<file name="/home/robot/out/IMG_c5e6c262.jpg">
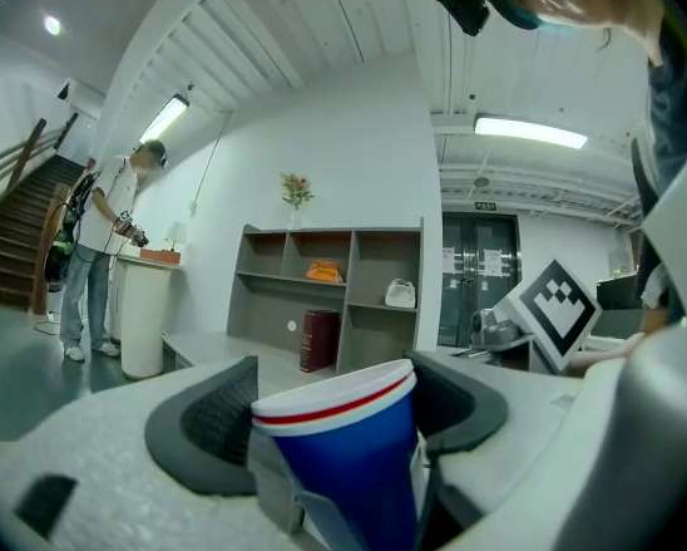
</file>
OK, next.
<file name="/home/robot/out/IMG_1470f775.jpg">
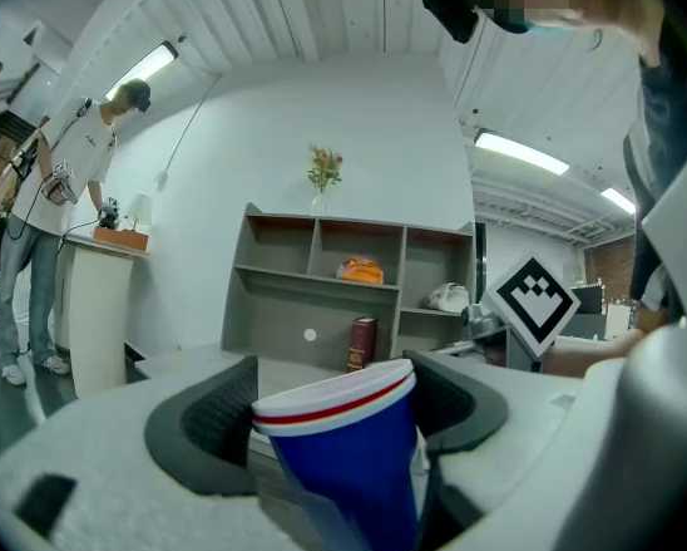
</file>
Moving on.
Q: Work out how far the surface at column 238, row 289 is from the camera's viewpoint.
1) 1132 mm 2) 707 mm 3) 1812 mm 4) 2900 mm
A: 2)
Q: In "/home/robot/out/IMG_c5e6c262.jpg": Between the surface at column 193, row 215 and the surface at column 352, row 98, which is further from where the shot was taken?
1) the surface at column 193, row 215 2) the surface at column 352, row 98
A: 1)
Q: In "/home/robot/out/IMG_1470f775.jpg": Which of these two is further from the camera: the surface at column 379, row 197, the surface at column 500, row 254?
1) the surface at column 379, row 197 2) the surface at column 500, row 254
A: 2)
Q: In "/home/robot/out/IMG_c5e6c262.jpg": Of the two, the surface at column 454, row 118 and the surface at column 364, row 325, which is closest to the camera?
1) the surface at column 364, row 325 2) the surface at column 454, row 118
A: 1)
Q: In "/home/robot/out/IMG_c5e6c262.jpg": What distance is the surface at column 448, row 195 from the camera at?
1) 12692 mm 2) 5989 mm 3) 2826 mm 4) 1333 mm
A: 3)
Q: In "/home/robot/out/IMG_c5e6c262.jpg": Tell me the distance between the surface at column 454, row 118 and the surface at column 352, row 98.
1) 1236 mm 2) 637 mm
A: 1)
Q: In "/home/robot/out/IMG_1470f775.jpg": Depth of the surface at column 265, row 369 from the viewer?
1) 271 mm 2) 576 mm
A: 2)
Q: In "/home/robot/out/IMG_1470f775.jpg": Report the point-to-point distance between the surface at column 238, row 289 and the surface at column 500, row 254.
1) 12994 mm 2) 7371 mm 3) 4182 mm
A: 3)
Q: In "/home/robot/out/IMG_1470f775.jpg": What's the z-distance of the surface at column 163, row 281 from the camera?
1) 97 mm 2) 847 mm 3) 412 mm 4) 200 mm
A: 2)
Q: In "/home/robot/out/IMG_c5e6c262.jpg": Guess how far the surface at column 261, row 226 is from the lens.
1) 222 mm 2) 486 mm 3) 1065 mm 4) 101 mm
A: 3)
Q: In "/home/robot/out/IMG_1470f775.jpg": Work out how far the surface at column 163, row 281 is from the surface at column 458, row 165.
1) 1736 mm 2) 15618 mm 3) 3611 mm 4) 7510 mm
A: 1)
